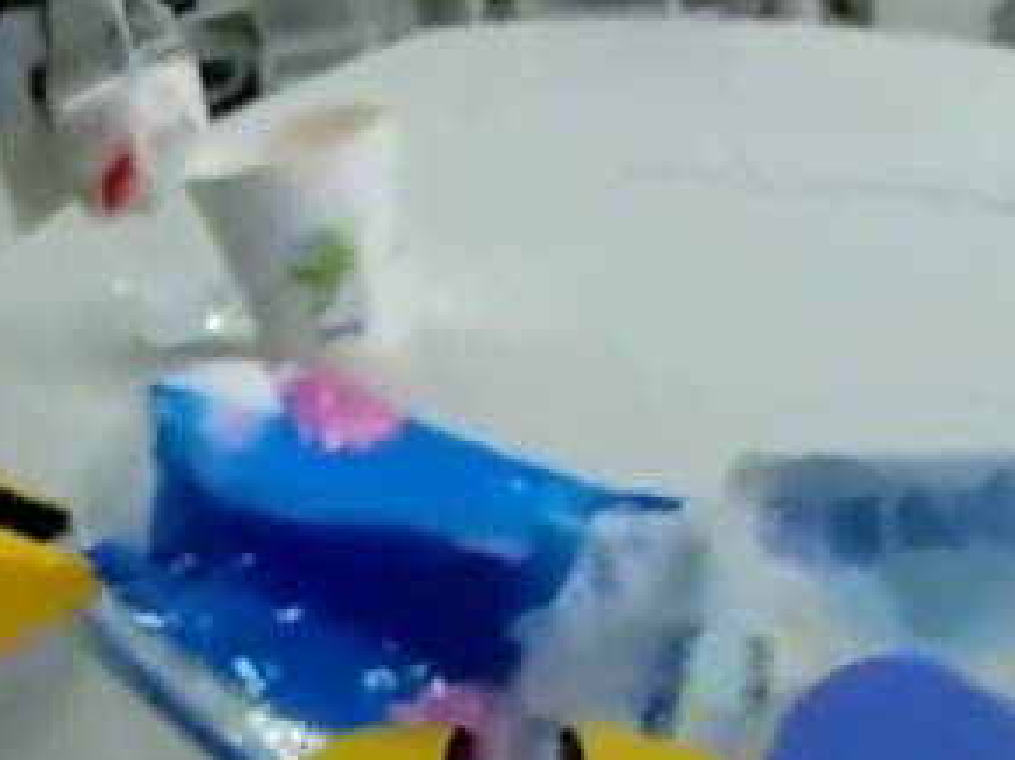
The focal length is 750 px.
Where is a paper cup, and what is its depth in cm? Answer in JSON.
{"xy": [299, 194], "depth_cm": 21.3}
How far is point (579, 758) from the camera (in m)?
0.098
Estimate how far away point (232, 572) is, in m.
0.169
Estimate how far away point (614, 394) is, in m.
0.226
